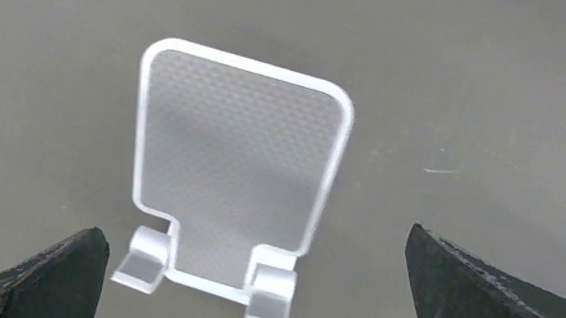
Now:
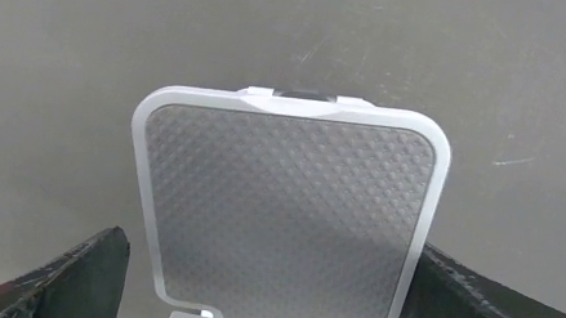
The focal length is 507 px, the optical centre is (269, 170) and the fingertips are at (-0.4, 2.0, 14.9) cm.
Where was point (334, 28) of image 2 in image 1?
[310, 40]
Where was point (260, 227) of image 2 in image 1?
[217, 154]
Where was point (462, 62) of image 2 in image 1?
[412, 83]
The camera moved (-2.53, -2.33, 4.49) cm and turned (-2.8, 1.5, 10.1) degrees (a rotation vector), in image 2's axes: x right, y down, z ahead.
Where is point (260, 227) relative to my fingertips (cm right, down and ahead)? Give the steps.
In image 1: (217, 154)
Lens distortion: small
With the camera's turn undone = (217, 154) rotated by (2.8, -1.5, -10.1) degrees = (199, 140)
Disparity in y = 140 - 227 = -87 px
Pixels from centre = 140 - 170 = -30 px
Depth = (focal length × move down - pixels from centre × move ahead) / disparity = (507 × (-2.33) - (-30) × 4.49) / (-87) = (-1181.31 - (-134.7)) / (-87) = -1046.61 / (-87) = 12.0 cm
Right of the camera = (x - centre x) × depth / focal length = (260 - 269) × 12.0 / 507 = -0.2 cm
Down from the camera = (y - centre y) × depth / focal length = (227 - 170) × 12.0 / 507 = 1.3 cm
Offset = (right, down, depth) - fingertips = (-0.2, 1.3, 12.0) - (-0.4, 2.0, 14.9) = (0.2, -0.7, -2.9) cm
Between the fingers? no
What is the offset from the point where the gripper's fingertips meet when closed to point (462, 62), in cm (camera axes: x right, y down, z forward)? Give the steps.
In image 1: (412, 83)
Lens distortion: small
With the camera's turn undone = (412, 83) rotated by (2.8, -1.5, -10.1) degrees = (380, 35)
Disparity in x = 380 - 462 = -82 px
Pixels from centre = 380 - 269 = 111 px
Depth = (focal length × move right - pixels from centre × move ahead) / disparity = (507 × (-2.53) - 111 × 4.49) / (-82) = (-1282.71 - 498.39) / (-82) = -1781.1 / (-82) = 21.7 cm
Right of the camera = (x - centre x) × depth / focal length = (462 - 269) × 21.7 / 507 = 8.3 cm
Down from the camera = (y - centre y) × depth / focal length = (62 - 170) × 21.7 / 507 = -4.6 cm
Offset = (right, down, depth) - fingertips = (8.3, -4.6, 21.7) - (-0.4, 2.0, 14.9) = (8.7, -6.6, 6.8) cm
Between the fingers? no
